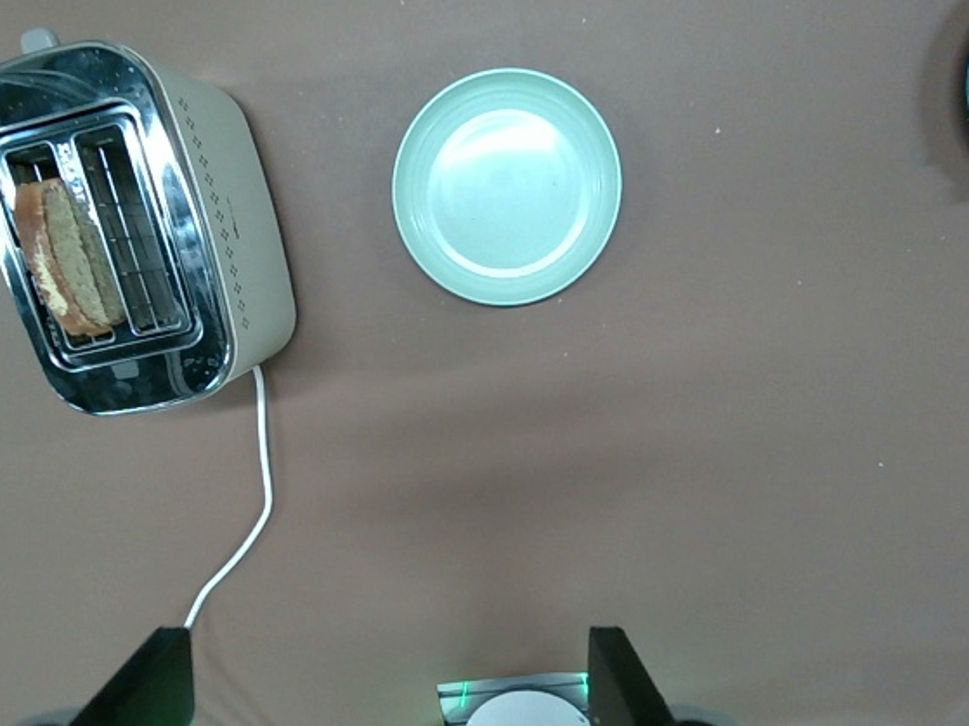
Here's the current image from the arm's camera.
**Question:** Which way, left or right, is the correct direction to pan the camera to centre the toaster at pixel 149,149?
**Answer:** left

**Question:** Do you agree or disagree: the gripper isn't to the left of the slice at pixel 61,245 in the wrist camera image.
**Answer:** agree

**Question:** For someone looking through this camera's viewfinder, is the slice at pixel 61,245 on their left or right?
**Answer:** left

**Question:** Would a rightward sideways sweep of the gripper, in the camera's view, be the direction that could clip the toaster at pixel 149,149?
**Answer:** no

